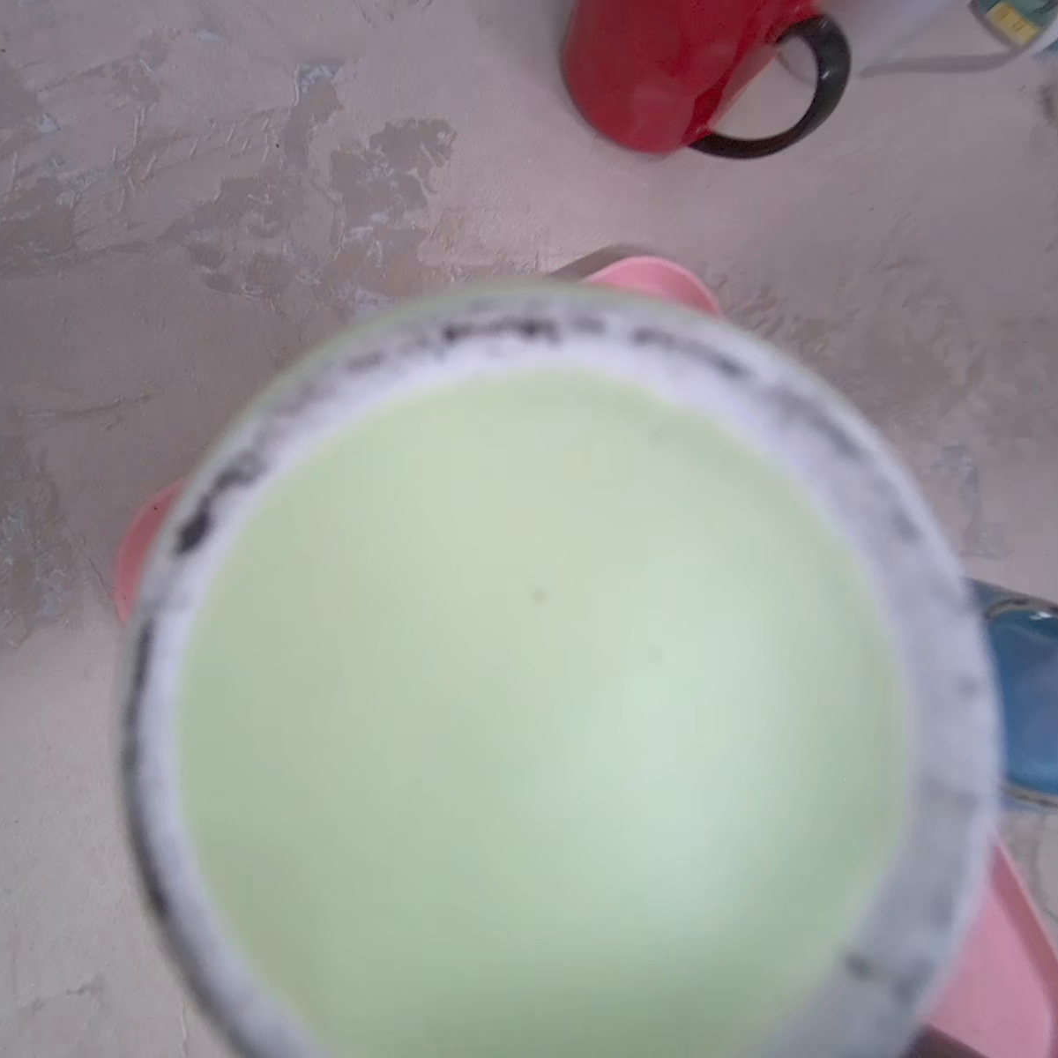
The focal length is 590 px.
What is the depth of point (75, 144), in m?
0.242
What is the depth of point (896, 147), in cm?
30.7
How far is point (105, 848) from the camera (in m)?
0.211
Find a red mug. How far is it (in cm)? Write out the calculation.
Location: (658, 60)
Endpoints: (565, 78), (848, 78)
Apparent size = 848 - 565 = 283 px
Actual size ≈ 11.4 cm
Depth = focal length × actual size / apparent size = 590 × 11.4 / 283 = 23.8 cm
